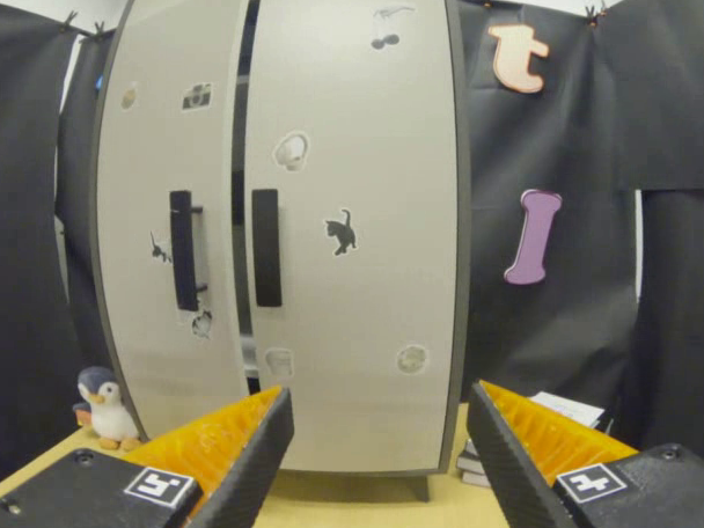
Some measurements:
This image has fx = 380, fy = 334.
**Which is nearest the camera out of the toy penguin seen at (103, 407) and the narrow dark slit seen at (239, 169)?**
The narrow dark slit

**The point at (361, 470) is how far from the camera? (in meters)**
~0.477 m

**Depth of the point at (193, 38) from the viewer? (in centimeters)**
~38.1 cm

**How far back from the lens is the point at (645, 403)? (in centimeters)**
~73.3 cm

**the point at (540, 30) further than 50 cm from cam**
Yes

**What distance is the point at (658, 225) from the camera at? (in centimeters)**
~72.1 cm

